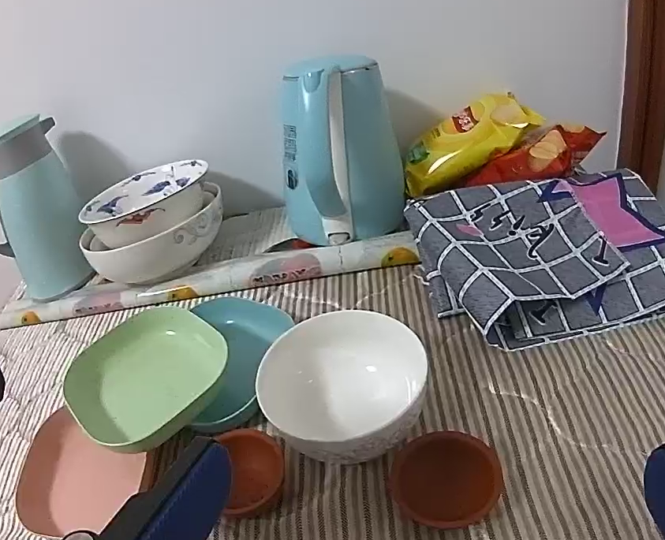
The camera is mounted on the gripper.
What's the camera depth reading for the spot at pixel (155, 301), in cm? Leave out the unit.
53.9
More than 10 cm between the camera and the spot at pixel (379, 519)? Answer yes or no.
Yes
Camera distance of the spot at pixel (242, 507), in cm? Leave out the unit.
31.2
